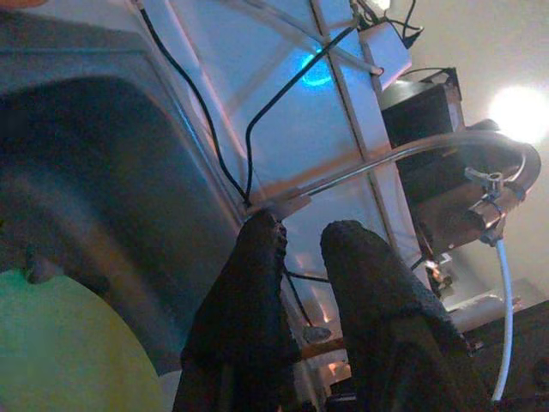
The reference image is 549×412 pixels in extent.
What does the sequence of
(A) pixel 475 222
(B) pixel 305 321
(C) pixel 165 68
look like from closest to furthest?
(A) pixel 475 222
(C) pixel 165 68
(B) pixel 305 321

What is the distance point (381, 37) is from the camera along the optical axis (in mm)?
398

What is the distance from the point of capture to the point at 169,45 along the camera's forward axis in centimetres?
40.6

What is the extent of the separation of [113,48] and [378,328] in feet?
1.00

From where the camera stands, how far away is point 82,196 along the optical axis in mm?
379

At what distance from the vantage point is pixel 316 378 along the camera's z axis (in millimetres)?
508

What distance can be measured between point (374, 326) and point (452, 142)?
41.4 centimetres

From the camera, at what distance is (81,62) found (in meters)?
0.23

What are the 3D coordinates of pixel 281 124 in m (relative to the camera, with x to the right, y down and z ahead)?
(0.005, -0.112, 0.459)

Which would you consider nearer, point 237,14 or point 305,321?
point 237,14

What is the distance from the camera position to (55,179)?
351mm

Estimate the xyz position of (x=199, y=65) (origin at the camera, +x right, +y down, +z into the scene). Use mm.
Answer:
(-97, -177, 423)

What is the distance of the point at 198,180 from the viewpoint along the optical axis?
40.8cm

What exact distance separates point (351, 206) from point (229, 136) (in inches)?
8.03

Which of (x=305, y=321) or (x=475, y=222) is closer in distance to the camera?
(x=475, y=222)

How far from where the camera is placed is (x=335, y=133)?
0.47m

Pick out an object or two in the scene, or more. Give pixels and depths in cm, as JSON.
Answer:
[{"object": "faucet", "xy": [411, 149], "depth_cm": 43.6}]

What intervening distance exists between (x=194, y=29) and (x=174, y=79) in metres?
0.06
